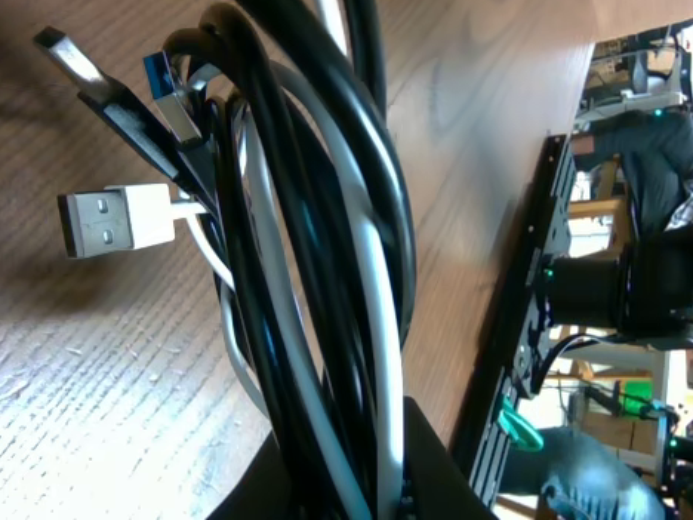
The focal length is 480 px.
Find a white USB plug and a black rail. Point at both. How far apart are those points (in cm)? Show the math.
White USB plug: at (116, 221), depth ≈ 12.2 cm
Black rail: at (529, 283), depth ≈ 42.8 cm
Offset in the image plane ≈ 21.8 cm
Depth offset = 42.8 - 12.2 = 30.6 cm
Straight-line distance = sqrt(offset in the image plane^2 + depth offset^2) = sqrt(21.8^2 + 30.6^2) = 37.6 cm
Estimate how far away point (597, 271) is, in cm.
40.5
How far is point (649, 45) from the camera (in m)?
3.159
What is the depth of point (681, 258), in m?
0.350
